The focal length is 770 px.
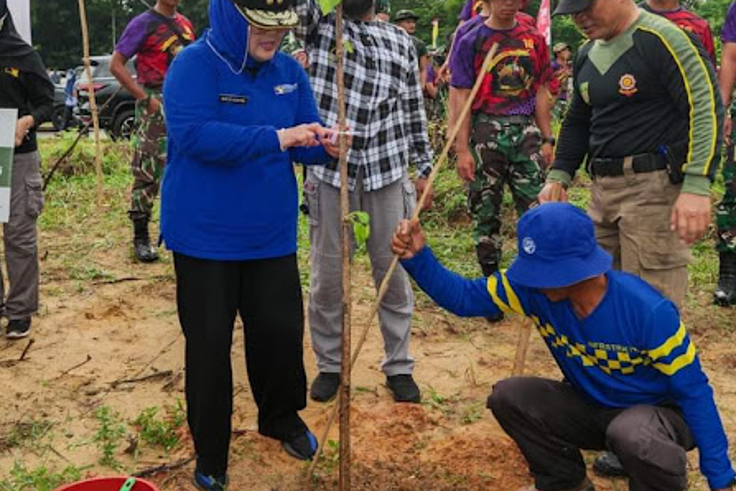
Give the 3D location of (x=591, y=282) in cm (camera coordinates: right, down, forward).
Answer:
(67, 11, 230)

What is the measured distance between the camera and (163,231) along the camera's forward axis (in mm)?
2670

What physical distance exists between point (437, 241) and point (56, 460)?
12.4ft

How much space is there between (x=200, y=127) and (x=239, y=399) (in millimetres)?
1627

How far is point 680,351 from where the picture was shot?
2235 millimetres

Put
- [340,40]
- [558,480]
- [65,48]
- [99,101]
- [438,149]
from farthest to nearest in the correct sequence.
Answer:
[65,48], [99,101], [438,149], [558,480], [340,40]

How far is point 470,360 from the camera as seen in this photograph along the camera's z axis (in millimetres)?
4034

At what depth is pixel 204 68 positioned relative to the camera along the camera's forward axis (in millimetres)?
2479

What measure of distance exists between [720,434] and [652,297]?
429mm

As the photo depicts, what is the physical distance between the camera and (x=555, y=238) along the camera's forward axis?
2.20 m

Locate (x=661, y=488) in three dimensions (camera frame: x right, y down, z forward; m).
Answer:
(0.87, 0.72, 2.30)

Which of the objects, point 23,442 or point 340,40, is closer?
point 340,40

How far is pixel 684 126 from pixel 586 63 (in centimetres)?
45

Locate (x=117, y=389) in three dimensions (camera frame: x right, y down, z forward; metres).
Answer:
(-1.19, 0.68, 3.70)

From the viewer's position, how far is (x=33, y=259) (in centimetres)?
426

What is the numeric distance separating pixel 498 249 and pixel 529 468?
2196mm

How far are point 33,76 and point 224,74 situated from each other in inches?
82.9

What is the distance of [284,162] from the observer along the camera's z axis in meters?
2.71

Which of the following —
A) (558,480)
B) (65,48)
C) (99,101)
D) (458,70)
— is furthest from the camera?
(65,48)

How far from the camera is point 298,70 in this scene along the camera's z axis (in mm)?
2787

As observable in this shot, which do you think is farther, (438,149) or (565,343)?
(438,149)

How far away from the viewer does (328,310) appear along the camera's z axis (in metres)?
3.47

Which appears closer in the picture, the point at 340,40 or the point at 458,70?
the point at 340,40
